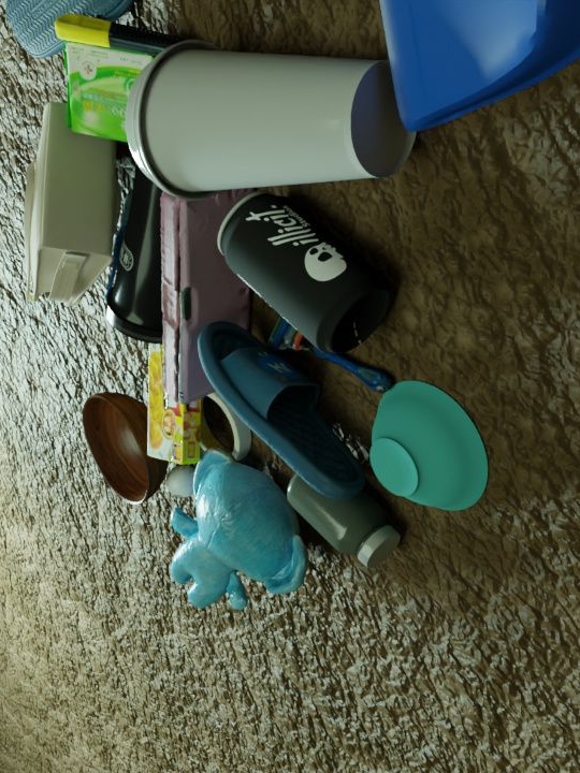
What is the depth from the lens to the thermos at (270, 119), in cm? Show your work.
Opposite edges: (126, 126), (395, 97)
Real span across the view: about 21.4 cm
Span in the image = sqrt((395 - 126)^2 + (126 - 97)^2) = 271 px
Focal length: about 990 px
Depth = focal length * real span / span in the image = 990 * 21.4 / 271 = 78.2 cm
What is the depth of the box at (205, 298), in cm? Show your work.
Opposite edges: (204, 197), (208, 394)
Real span across the view: about 19.2 cm
Span in the image = sqrt((208 - 204)^2 + (394 - 197)^2) = 197 px
Depth = focal length * real span / span in the image = 990 * 19.2 / 197 = 96.5 cm
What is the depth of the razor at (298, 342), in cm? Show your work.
Opposite edges: (272, 329), (387, 389)
Real span across the view: about 11.9 cm
Span in the image = sqrt((387 - 272)^2 + (389 - 329)^2) = 130 px
Depth = focal length * real span / span in the image = 990 * 11.9 / 130 = 90.6 cm
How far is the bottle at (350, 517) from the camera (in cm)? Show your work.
Opposite edges: (294, 475), (383, 561)
Real span across the view: about 11.9 cm
Span in the image = sqrt((383 - 294)^2 + (561 - 475)^2) = 124 px
Depth = focal length * real span / span in the image = 990 * 11.9 / 124 = 95.0 cm
